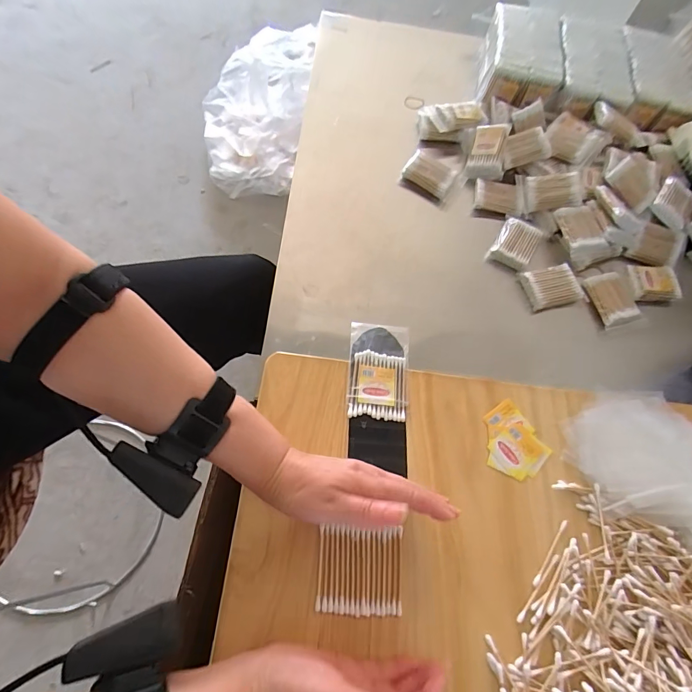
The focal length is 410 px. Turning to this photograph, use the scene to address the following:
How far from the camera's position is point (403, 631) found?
353mm

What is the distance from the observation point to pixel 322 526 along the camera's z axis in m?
0.378

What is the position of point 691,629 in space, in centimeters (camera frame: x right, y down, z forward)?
(29.6, 24.3, 35.1)

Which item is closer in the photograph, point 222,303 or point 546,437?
point 546,437

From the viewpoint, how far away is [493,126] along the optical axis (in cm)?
65.7

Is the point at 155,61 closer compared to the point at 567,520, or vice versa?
the point at 567,520

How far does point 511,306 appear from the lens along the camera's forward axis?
0.576 meters

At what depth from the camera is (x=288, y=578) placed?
0.361 meters

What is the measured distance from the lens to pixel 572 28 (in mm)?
754

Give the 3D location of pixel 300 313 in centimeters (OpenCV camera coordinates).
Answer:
(-5.8, -4.1, 52.5)

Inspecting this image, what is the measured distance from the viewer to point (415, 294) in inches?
22.35

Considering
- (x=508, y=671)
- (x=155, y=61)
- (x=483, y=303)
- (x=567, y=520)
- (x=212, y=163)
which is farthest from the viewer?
(x=155, y=61)

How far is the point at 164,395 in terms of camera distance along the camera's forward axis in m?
0.293

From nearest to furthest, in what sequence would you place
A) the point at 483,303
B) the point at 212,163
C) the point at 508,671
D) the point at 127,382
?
1. the point at 127,382
2. the point at 508,671
3. the point at 483,303
4. the point at 212,163

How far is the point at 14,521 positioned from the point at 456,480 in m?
0.462

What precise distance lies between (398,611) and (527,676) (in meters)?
0.117

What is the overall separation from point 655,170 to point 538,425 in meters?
0.484

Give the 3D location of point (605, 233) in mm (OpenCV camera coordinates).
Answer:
(379, -164, 597)

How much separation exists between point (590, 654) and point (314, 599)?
0.786 feet

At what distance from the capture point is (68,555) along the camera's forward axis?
30.71 inches

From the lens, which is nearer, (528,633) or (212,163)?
(528,633)

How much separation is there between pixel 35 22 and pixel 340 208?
1347 millimetres

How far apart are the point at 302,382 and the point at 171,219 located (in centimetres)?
93.1
